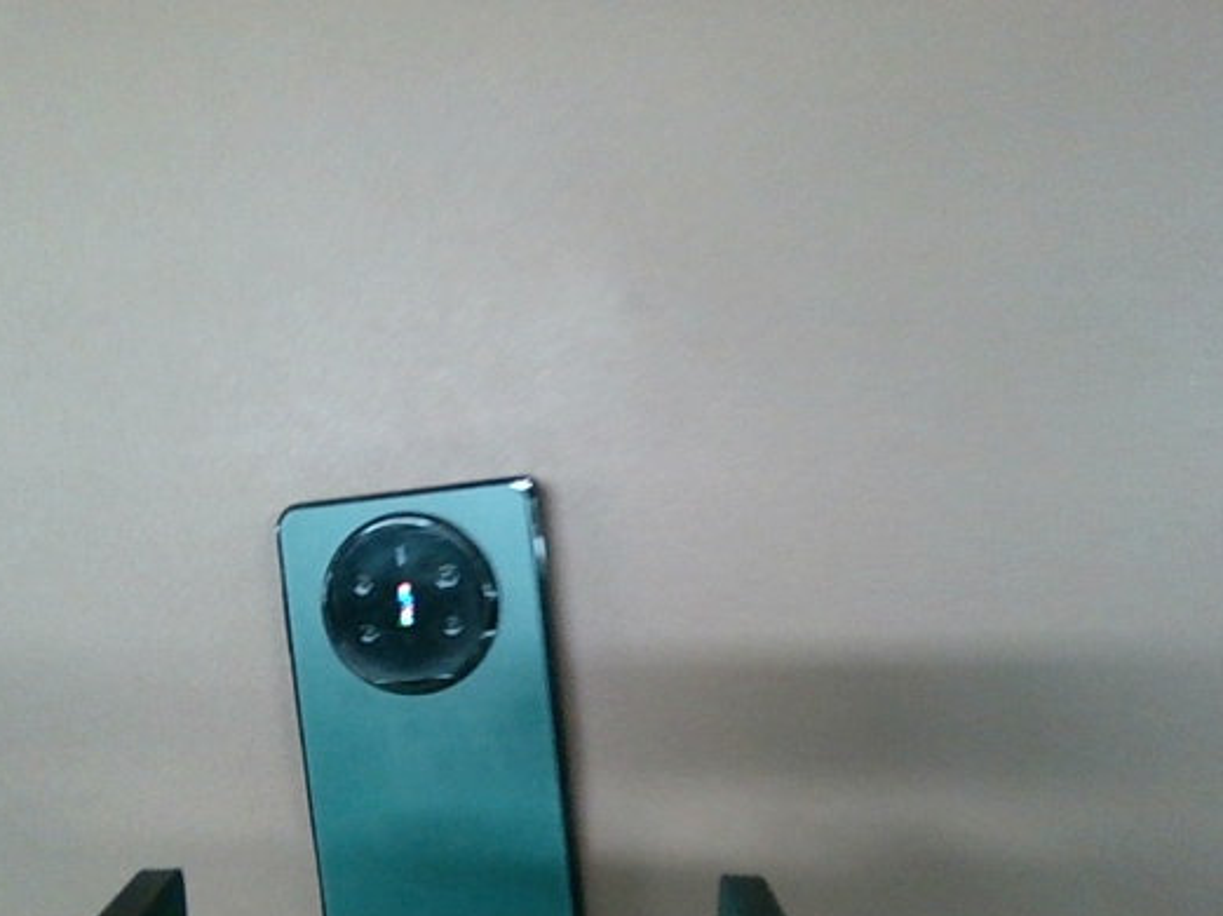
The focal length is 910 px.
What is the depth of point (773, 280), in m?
0.23
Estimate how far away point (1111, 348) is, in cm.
21.8
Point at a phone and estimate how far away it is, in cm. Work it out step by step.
Location: (416, 621)
Opposite edges: (312, 800), (563, 772)
Span in pixels = sqrt((563 - 312)^2 + (800 - 772)^2) = 253 px
True span: about 6.8 cm
Depth = focal length * true span / span in pixels = 910 * 6.8 / 253 = 24.5 cm
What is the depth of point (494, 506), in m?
0.23
